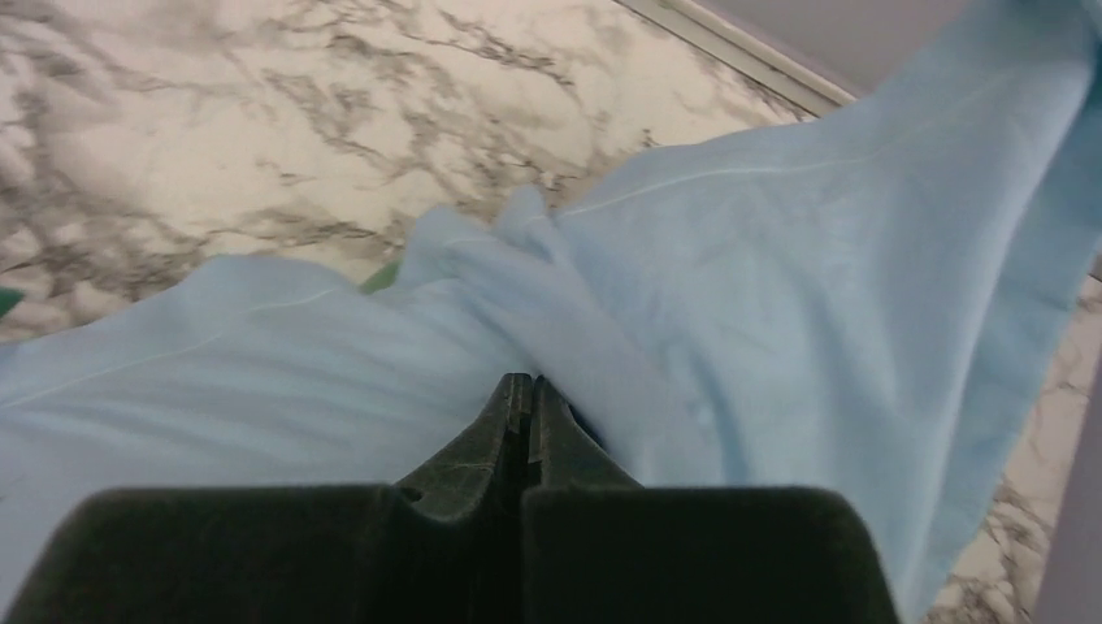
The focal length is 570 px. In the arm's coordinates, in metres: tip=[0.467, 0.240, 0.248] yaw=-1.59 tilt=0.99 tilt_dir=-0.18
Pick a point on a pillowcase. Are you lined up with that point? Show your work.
Pillowcase: pixel (780, 234)
Spot straight below the gripper: (466, 379)
Gap right in the image ≈ 0.082 m
Gap up in the image ≈ 0.048 m
Image right, in the arm's axes = (cos(yaw), sin(yaw)) = (cos(-1.59), sin(-1.59)) = (-0.019, -1.000)
Image up, in the arm's axes = (-sin(yaw), cos(yaw)) = (1.000, -0.019)
Move = gap right * image right + gap up * image up = 0.082 * (-0.019, -1.000) + 0.048 * (1.000, -0.019) = (0.046, -0.083) m
Target = tip + move = (0.467, 0.240) + (0.046, -0.083) = (0.513, 0.157) m
Distance to move = sqrt(0.046^2 + (-0.083)^2) = 0.095 m
Lined up (within 0.02 m)? 0.095 >= 0.02, so no
